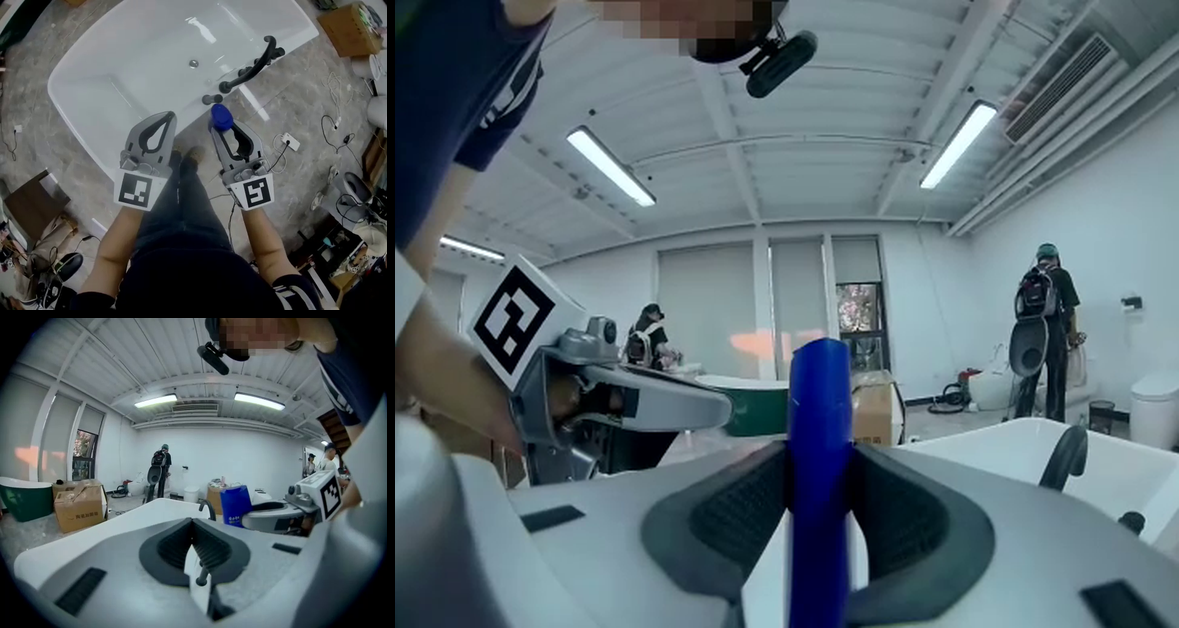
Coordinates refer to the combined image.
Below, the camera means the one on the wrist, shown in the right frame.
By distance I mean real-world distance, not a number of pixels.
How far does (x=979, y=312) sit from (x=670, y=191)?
441.2 centimetres

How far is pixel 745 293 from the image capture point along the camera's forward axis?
3.362 metres

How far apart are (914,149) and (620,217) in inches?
140.17

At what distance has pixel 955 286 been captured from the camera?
299.9 centimetres

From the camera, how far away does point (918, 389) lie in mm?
2881

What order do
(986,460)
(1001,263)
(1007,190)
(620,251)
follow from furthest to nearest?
(620,251)
(1001,263)
(1007,190)
(986,460)

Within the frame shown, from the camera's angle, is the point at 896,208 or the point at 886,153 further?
the point at 896,208

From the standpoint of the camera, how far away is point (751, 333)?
3276 mm

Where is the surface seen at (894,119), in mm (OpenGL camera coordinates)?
(876, 1725, -1681)

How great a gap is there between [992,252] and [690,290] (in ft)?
14.103

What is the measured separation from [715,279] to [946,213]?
3.464 meters

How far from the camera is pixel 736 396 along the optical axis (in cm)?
245.7

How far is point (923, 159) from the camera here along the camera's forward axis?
2091 mm

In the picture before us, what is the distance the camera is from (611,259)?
3.514 m

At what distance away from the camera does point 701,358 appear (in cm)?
329.4

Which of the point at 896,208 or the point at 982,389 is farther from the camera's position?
the point at 896,208

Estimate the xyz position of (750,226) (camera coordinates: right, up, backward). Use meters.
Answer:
(-0.545, 1.263, -3.417)
